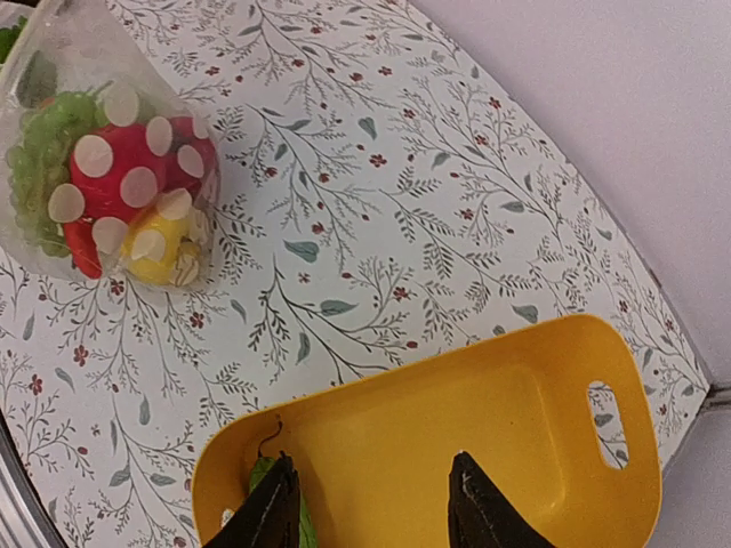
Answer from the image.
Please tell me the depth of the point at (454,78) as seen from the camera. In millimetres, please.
Maybe 456 mm.

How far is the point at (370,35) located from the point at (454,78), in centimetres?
My estimate is 12.7 cm.

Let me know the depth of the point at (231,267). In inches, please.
Roughly 13.1 in.

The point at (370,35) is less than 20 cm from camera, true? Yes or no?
no

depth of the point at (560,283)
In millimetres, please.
It's about 383 mm away.

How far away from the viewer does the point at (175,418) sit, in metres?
Depth: 0.284 m.

